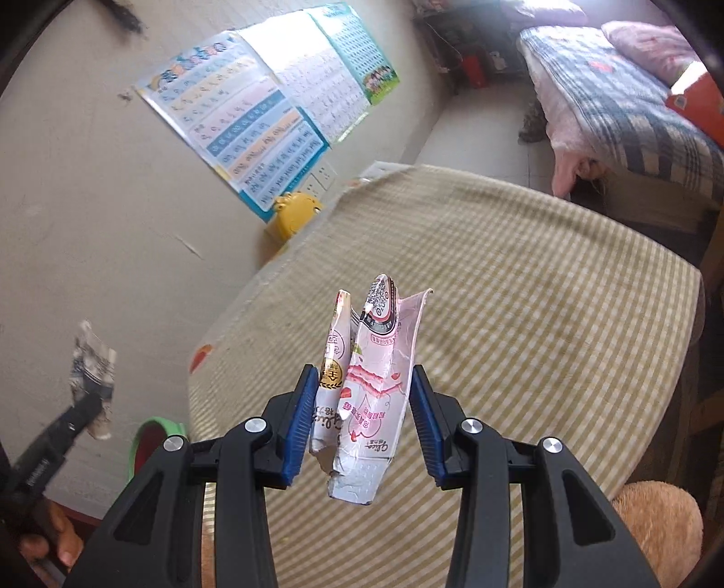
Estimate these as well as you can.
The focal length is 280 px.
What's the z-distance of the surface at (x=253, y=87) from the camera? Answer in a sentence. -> The camera is 63.7 cm from the surface at (x=253, y=87).
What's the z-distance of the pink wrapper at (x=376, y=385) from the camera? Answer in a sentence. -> The camera is 10.7 cm from the pink wrapper at (x=376, y=385).
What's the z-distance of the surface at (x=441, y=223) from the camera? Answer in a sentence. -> The camera is 31.3 cm from the surface at (x=441, y=223).
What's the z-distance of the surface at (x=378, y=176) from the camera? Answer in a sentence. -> The camera is 46.3 cm from the surface at (x=378, y=176).
